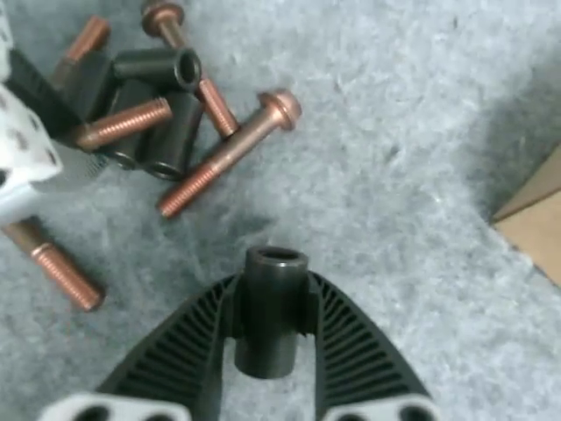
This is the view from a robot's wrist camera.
[request] What's the distance between the copper bolt at pixel (24,232) and the copper-coloured bolt at pixel (98,133) in centimetres? Digits only.
[reply] 4.7
[request] Tell me the distance from the camera to the copper bolt at pixel (24,232). (Unit: centimetres) Digits only.
[reply] 14.9
[request] what length is the copper-coloured bolt at pixel (98,133)
(Unit: centimetres) Digits only.
[reply] 3.6
[request] What's the camera depth reading for the copper-coloured bolt at pixel (98,133) in centimetres? Digits only.
[reply] 14.6
